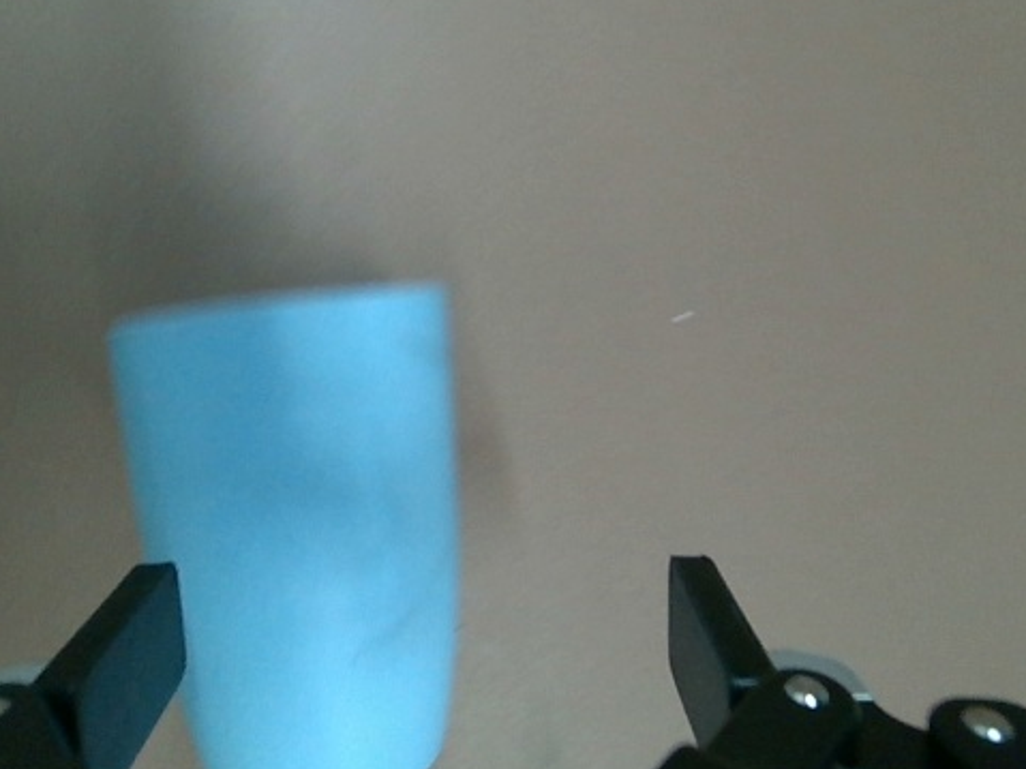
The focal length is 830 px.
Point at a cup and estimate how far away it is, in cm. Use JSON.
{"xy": [285, 418], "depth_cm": 18.6}
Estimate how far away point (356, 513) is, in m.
0.193
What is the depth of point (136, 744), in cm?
13.0
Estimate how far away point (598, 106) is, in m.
0.273
